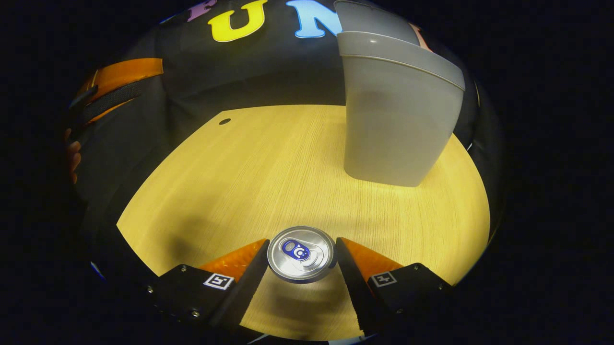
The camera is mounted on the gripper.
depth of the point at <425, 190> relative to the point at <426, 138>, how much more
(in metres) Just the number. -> 0.075
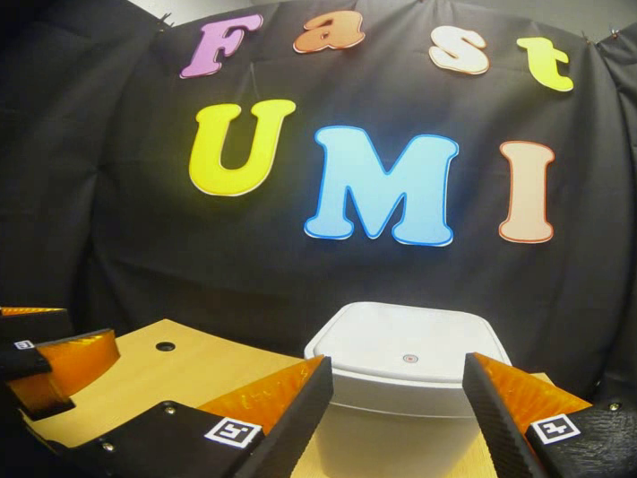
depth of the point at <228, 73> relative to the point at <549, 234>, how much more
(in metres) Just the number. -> 0.139
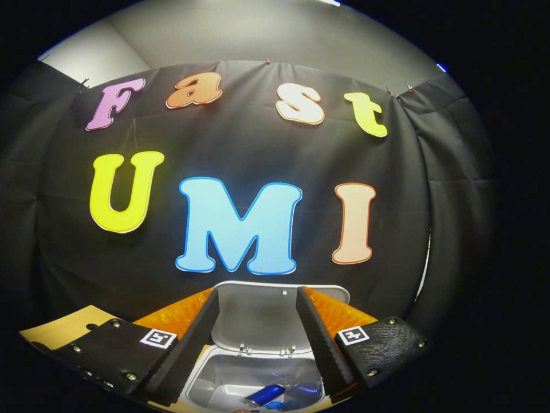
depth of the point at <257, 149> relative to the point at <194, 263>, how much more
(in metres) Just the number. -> 0.072
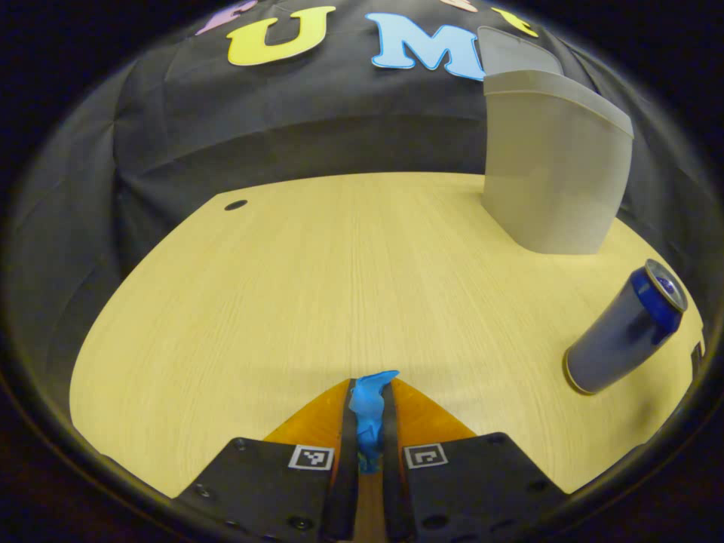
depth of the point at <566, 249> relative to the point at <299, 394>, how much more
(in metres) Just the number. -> 0.110
